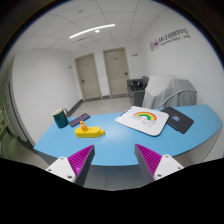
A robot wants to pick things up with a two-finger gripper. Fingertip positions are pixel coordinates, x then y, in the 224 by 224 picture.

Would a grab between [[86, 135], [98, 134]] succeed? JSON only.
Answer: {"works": false, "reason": "too_narrow"}

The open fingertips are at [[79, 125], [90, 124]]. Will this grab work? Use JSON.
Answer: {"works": true}

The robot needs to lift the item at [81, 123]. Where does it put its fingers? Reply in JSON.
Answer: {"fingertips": [[78, 127], [89, 125]]}

